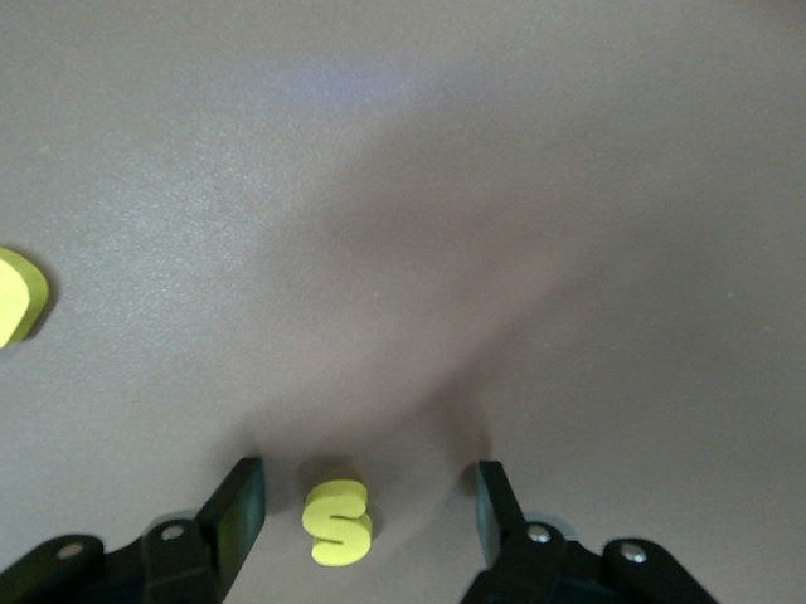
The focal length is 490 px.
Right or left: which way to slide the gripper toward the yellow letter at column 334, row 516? Left.
